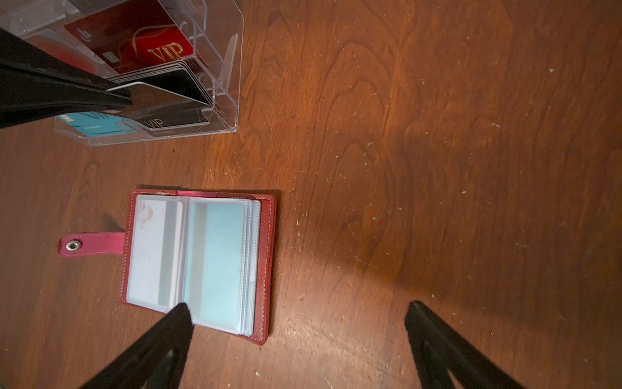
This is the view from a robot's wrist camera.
Query: Tell me the gap between the fingertips and the black card seen at (175,117). Answer in meters. Round it.
Result: 0.18 m.
Query: lateral delta fingertips to the teal card seen at (87,128)
Answer in meters. Round it.
Result: 0.22 m to the left.
Query: Give me the side offset to the red card seen at (135,41), measured from the fingertips. Answer in meters. Round it.
Result: 0.12 m to the left.
Query: Is the teal card seen at (87,128) still farther away than 0.08 m along the line the tool tip is pointing? Yes or no?
Result: Yes.
Query: Tell me the along-axis distance from the gripper's tips to the red card seen at (135,41). Answer in meters. Round it.
Result: 0.13 m.
